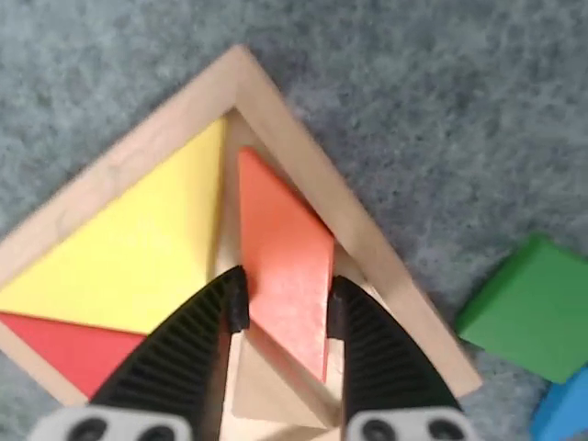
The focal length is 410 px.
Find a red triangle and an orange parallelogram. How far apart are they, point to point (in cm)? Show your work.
Red triangle: pixel (64, 353), depth ≈ 13.3 cm
Orange parallelogram: pixel (280, 249), depth ≈ 11.6 cm
Difference in the image plane ≈ 7.8 cm
Depth difference = 13.3 - 11.6 = 1.7 cm
Straight-line distance = √(difference in the image plane² + depth difference²) = √(7.8² + 1.7²) = 8.0 cm
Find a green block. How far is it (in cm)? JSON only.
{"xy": [533, 313], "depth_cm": 11.7}
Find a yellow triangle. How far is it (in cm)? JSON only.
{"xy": [139, 258], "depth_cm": 11.9}
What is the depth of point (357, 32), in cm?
10.0
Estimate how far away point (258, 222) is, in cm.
11.5
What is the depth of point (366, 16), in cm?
9.8
